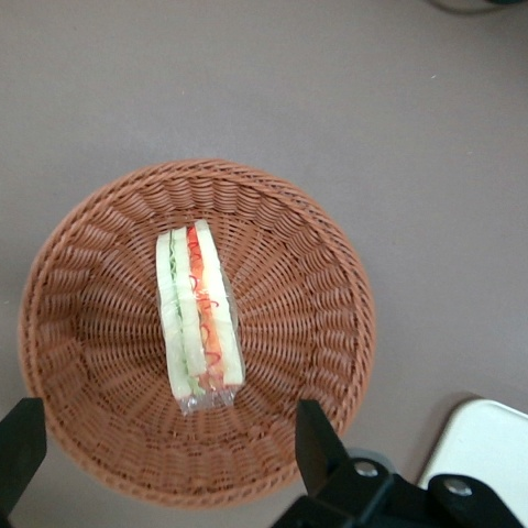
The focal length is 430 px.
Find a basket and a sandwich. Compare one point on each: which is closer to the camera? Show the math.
Basket: at (94, 363), depth ≈ 39.0 cm
Sandwich: at (197, 320), depth ≈ 29.4 cm
Depths: 29.4 < 39.0
Closer: sandwich
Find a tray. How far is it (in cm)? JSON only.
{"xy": [498, 463], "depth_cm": 42.6}
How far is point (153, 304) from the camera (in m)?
0.39
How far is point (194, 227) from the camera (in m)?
0.35
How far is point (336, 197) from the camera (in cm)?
40.0
